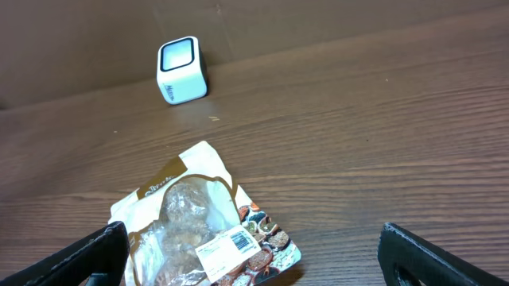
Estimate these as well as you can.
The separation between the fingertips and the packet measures twenty centimetres.
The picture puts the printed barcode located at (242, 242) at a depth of twenty-two centimetres.
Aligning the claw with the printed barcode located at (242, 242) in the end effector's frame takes one centimetre left and ten centimetres down.
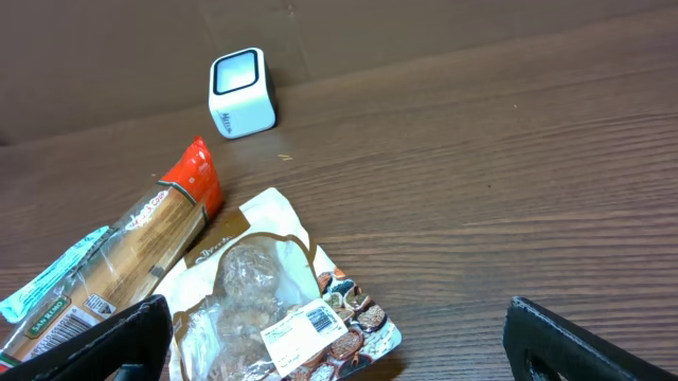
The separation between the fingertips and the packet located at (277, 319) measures sixteen centimetres.
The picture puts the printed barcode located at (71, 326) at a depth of twenty-six centimetres.
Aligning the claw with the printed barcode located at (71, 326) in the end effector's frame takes twenty centimetres left and thirteen centimetres down.
